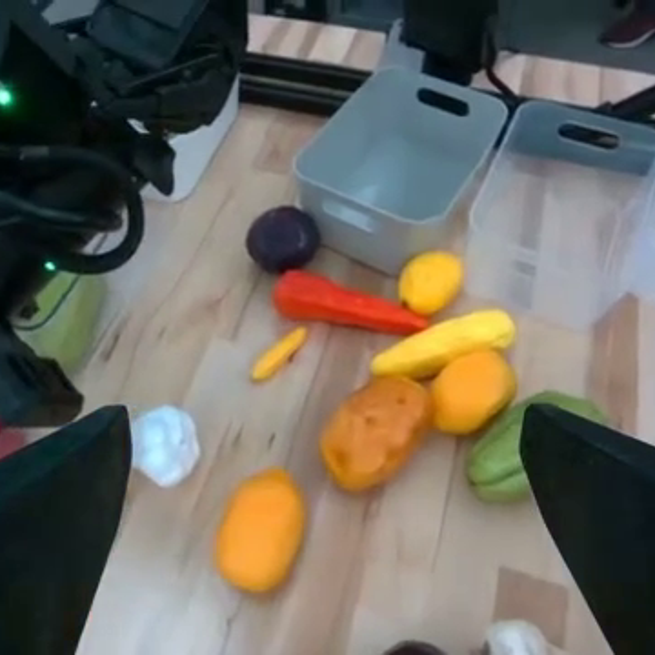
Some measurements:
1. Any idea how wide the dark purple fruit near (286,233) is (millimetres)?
65 mm
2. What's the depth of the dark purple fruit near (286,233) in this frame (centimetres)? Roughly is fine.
52 cm
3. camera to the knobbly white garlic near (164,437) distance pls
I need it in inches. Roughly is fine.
16 in
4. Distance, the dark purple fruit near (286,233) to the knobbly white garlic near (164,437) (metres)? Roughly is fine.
0.21 m
